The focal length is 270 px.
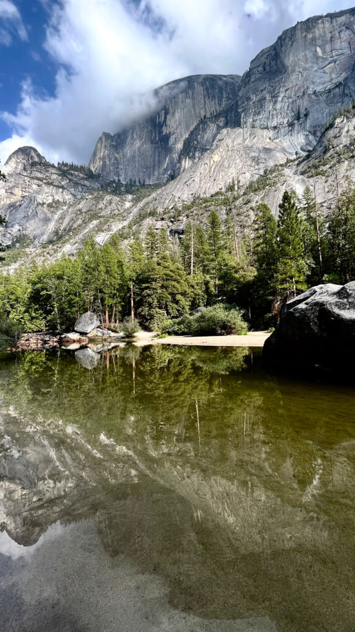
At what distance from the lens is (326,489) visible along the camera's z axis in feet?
8.93

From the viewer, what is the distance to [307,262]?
27.1 meters

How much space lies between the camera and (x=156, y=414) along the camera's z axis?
5231 mm

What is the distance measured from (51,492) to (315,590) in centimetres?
256

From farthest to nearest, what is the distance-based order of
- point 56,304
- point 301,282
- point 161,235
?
point 161,235, point 56,304, point 301,282

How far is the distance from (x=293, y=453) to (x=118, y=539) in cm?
236

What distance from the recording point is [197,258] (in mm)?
52600

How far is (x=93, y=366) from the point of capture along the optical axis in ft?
40.3

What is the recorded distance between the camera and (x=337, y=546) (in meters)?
2.03

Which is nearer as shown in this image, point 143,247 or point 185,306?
point 185,306

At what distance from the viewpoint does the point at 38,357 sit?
55.5ft

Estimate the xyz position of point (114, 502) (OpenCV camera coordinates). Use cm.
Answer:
(-63, 185, 264)

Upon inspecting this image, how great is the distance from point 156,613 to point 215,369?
837 cm

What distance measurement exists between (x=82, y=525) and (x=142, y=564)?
0.75m

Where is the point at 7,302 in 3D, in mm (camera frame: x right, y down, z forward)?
(-24118, -1916, 37857)

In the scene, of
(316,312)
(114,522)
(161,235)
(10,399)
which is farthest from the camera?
(161,235)

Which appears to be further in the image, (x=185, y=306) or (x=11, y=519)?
(x=185, y=306)

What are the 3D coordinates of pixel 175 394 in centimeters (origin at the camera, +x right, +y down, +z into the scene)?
(-5, 197, 673)

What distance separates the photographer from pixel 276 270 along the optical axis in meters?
27.0

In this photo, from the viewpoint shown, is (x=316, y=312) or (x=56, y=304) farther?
(x=56, y=304)

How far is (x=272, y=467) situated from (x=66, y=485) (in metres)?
2.39

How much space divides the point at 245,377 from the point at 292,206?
2381 cm

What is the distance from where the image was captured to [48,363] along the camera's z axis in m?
13.7
